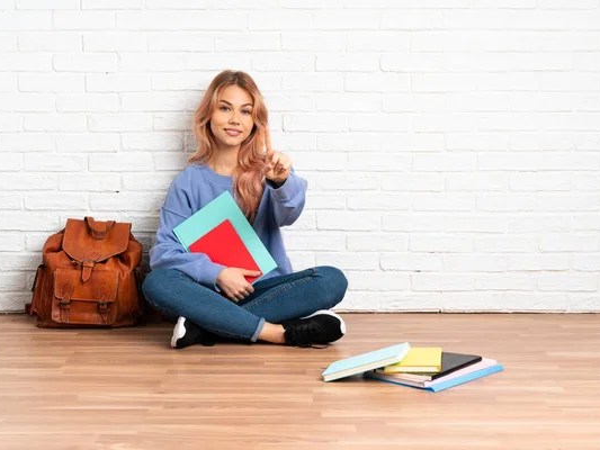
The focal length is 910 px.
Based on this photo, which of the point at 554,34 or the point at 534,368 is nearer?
the point at 534,368

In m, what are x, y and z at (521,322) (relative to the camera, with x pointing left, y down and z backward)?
(-0.85, 0.37, -3.48)

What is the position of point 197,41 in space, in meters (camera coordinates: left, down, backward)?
(0.40, -0.72, -3.56)

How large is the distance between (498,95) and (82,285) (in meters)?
1.76

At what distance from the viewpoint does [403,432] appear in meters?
2.09

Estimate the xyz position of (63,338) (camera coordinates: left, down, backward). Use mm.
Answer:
(836, 400, -3225)

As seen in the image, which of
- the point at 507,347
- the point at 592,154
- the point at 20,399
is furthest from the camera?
the point at 592,154

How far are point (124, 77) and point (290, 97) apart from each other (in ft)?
2.17

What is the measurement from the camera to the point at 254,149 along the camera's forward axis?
11.4ft

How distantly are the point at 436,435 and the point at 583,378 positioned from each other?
73 centimetres

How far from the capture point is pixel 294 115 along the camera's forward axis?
11.7 ft

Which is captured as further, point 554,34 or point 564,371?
point 554,34

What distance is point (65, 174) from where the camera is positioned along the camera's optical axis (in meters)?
3.64

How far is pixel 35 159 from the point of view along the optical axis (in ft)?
11.9

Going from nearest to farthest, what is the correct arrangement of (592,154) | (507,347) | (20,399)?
1. (20,399)
2. (507,347)
3. (592,154)

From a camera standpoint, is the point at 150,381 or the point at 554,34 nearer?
the point at 150,381

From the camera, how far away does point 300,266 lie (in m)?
3.64

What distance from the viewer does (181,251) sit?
327 centimetres

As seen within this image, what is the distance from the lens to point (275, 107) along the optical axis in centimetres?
356

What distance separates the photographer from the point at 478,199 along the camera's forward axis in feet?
11.8

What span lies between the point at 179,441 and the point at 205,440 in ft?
0.19

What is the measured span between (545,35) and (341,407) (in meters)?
1.93

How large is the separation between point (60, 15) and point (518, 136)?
6.11 feet
